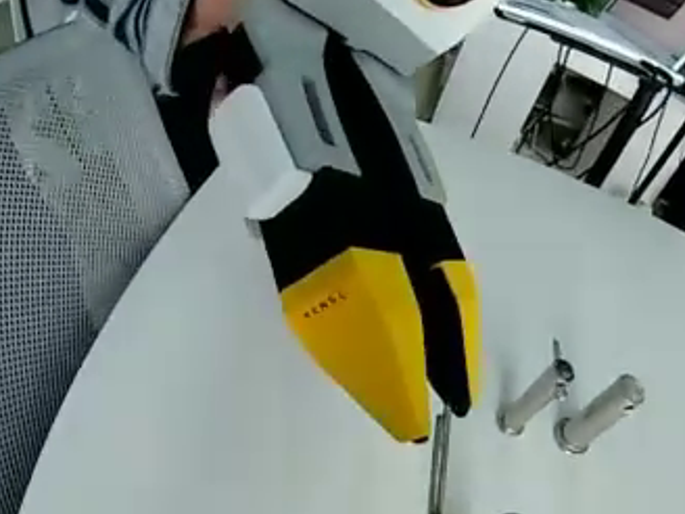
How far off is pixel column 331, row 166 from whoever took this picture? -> About 0.11m.
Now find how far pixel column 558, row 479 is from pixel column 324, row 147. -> About 0.22m.
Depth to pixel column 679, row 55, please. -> About 0.39m.
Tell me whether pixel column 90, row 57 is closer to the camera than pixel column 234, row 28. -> No.
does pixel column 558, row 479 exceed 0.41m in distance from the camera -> No.
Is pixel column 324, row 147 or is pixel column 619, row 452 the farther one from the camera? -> Pixel column 619, row 452.
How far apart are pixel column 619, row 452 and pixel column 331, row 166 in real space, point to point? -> About 0.26m.
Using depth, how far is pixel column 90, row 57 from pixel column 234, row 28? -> About 0.21m.
